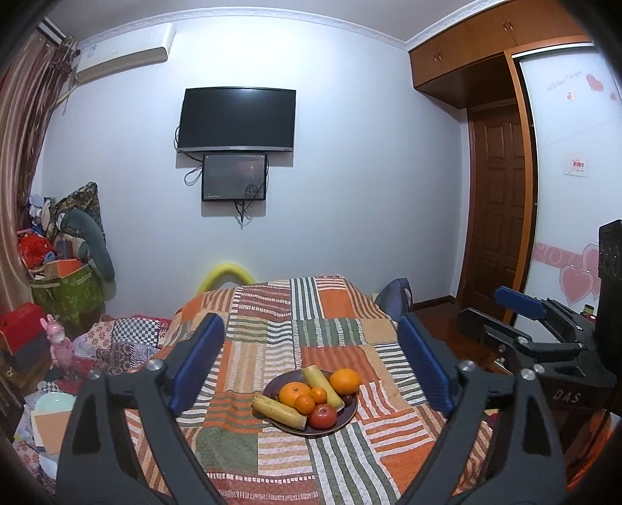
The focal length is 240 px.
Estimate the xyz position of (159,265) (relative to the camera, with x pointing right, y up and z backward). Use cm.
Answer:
(-101.7, -10.1, -135.6)

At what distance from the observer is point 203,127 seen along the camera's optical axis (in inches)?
47.28

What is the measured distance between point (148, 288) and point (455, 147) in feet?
9.373

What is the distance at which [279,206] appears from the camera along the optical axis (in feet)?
5.000

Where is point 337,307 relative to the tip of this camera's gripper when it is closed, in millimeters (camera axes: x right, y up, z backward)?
(90, -163, -693)

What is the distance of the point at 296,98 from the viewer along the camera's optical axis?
138.5 cm

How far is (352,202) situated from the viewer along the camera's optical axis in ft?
5.470

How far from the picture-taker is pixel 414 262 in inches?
77.34

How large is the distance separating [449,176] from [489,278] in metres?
1.018

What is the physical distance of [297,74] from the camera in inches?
52.87

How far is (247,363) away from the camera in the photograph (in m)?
0.539

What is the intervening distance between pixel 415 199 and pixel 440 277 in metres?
0.860

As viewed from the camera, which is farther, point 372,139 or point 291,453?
point 372,139

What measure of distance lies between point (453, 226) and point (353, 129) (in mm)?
1342

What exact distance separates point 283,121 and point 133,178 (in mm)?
1054

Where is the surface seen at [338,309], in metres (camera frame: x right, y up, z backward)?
(0.091, -0.203, -0.813)

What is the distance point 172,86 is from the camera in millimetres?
1115

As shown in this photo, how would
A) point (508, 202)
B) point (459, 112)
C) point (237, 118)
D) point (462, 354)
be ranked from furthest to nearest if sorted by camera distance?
point (459, 112) → point (508, 202) → point (462, 354) → point (237, 118)

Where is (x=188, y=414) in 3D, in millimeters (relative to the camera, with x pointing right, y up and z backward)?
(-247, -326, -346)

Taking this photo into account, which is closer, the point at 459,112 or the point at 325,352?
the point at 325,352

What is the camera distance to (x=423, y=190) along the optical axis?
1.836 m

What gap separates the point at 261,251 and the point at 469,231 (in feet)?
6.273

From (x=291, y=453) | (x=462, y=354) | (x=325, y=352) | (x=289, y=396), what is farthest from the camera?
(x=462, y=354)

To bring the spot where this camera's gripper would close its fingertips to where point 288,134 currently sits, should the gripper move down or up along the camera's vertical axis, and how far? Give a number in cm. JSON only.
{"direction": "up", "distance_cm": 76.4}

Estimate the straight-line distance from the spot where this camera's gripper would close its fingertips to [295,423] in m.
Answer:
0.337

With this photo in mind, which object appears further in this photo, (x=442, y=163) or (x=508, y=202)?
(x=442, y=163)

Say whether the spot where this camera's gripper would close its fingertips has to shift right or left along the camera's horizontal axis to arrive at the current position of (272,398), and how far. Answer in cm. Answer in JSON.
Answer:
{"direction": "left", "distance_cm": 8.1}
